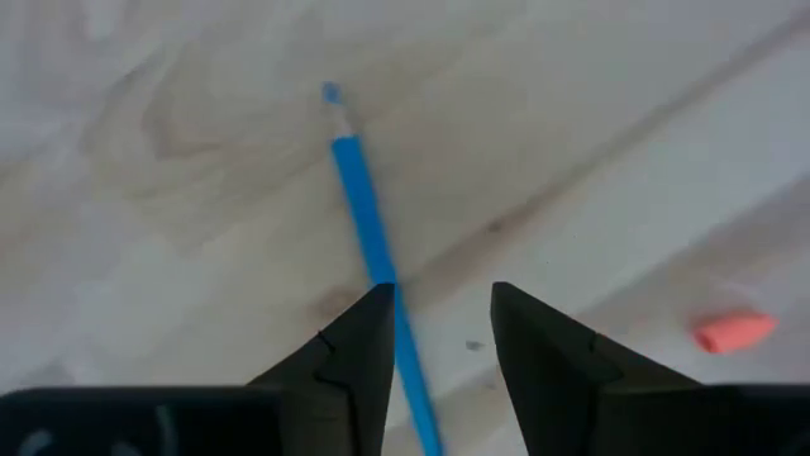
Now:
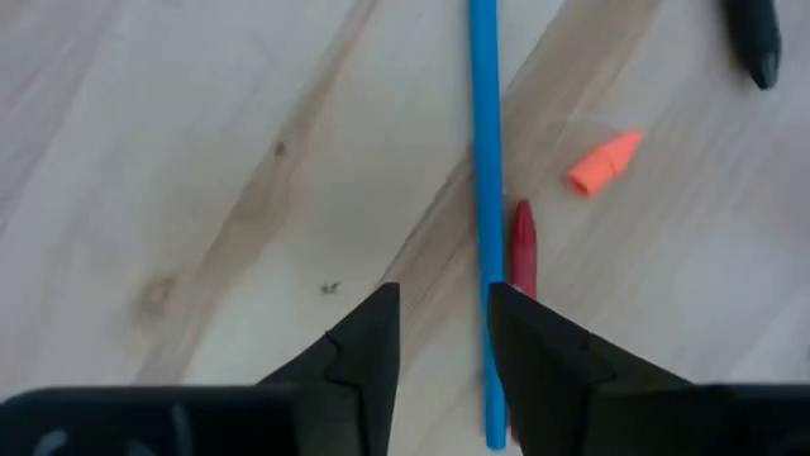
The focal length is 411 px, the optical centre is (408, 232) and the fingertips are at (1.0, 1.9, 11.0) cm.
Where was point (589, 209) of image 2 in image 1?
[712, 361]
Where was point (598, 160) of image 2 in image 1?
[733, 327]
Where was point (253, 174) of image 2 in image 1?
[462, 239]
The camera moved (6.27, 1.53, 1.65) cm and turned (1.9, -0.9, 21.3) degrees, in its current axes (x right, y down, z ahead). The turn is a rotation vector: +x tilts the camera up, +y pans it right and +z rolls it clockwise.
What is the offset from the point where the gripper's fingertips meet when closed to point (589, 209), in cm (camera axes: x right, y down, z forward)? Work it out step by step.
Same point in image 1: (712, 361)
Lens distortion: small
Corrected for the turn = (712, 361) rotated by (-1.9, 0.9, -21.3) degrees = (753, 254)
Disparity in x = 753 − 589 = 164 px
Pixels from centre = 753 − 408 = 345 px
Depth = (focal length × move right − pixels from centre × move ahead) ÷ disparity = (411 × 6.27 − 345 × 1.65) ÷ 164 = (2576.97 − 569.25) ÷ 164 = 2007.72 ÷ 164 = 12.2 cm
Right of the camera = (x − centre x) × depth ÷ focal length = (589 − 408) × 12.2 ÷ 411 = 5.4 cm
Down from the camera = (y − centre y) × depth ÷ focal length = (209 − 232) × 12.2 ÷ 411 = -0.7 cm
Offset = (right, down, depth) − fingertips = (5.4, -0.7, 12.2) − (1.0, 1.9, 11.0) = (4.4, -2.6, 1.2) cm
Between the fingers? no
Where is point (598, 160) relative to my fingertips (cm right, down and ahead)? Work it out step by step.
Same point in image 1: (733, 327)
Lens distortion: small
Corrected for the turn = (733, 327) rotated by (-1.9, 0.9, -21.3) degrees = (760, 214)
Disparity in x = 760 − 598 = 162 px
Pixels from centre = 760 − 408 = 352 px
Depth = (focal length × move right − pixels from centre × move ahead) ÷ disparity = (411 × 6.27 − 352 × 1.65) ÷ 162 = (2576.97 − 580.8) ÷ 162 = 1996.17 ÷ 162 = 12.3 cm
Right of the camera = (x − centre x) × depth ÷ focal length = (598 − 408) × 12.3 ÷ 411 = 5.7 cm
Down from the camera = (y − centre y) × depth ÷ focal length = (160 − 232) × 12.3 ÷ 411 = -2.2 cm
Offset = (right, down, depth) − fingertips = (5.7, -2.2, 12.3) − (1.0, 1.9, 11.0) = (4.7, -4.1, 1.3) cm
Between the fingers? no
